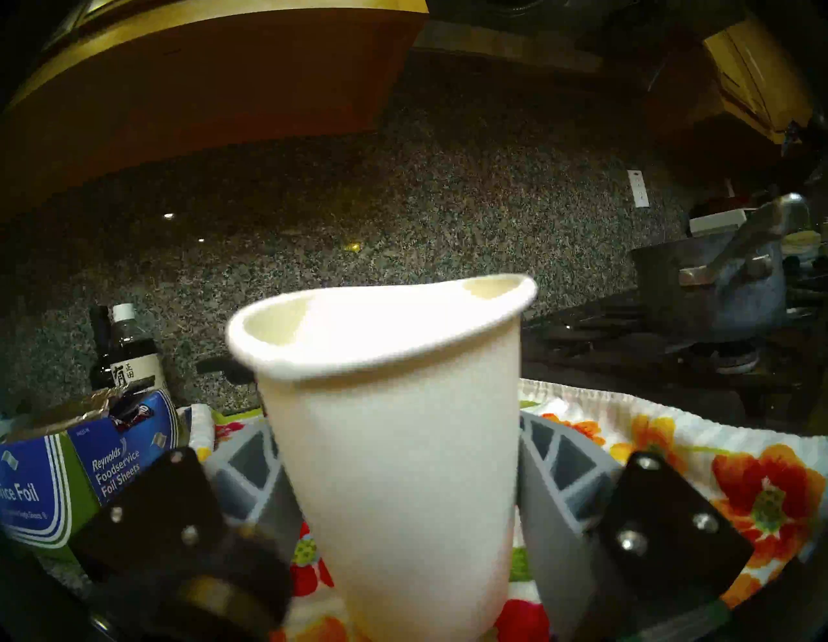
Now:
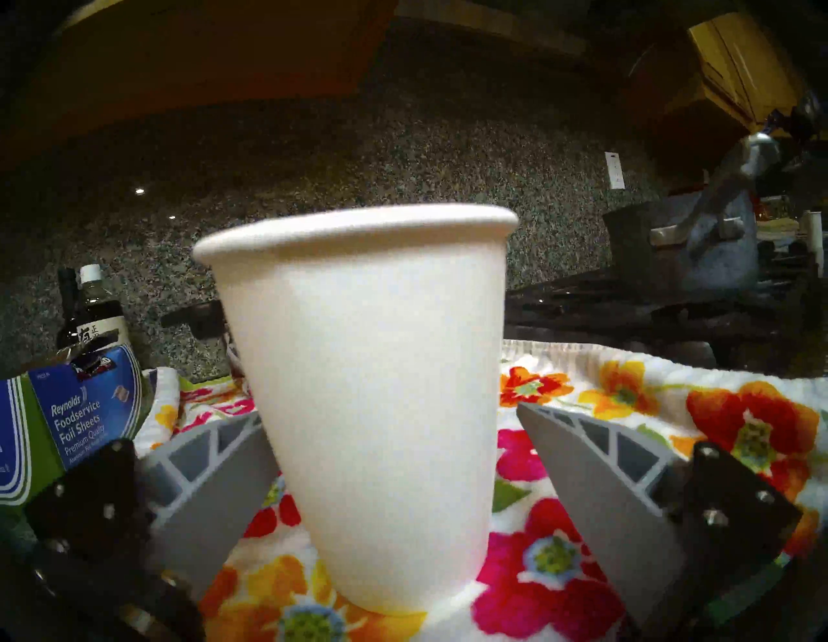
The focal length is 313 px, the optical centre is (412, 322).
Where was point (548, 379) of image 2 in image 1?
[578, 428]
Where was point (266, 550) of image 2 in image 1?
[310, 609]
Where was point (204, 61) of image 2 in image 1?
[226, 102]
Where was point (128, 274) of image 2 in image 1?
[161, 311]
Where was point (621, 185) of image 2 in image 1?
[646, 203]
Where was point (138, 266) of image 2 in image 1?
[171, 302]
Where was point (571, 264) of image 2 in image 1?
[597, 286]
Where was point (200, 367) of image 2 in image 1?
[231, 399]
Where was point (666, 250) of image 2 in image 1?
[695, 289]
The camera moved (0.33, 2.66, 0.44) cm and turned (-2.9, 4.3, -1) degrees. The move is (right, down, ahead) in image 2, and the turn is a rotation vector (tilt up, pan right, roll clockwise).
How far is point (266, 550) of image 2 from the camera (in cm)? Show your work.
Match in image 1: (310, 609)
Lens distortion: too large to triangulate
Depth ~ 11.3 cm
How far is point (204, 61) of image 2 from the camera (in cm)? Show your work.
Match in image 1: (226, 102)
Lens distortion: too large to triangulate
Depth ~ 35.6 cm
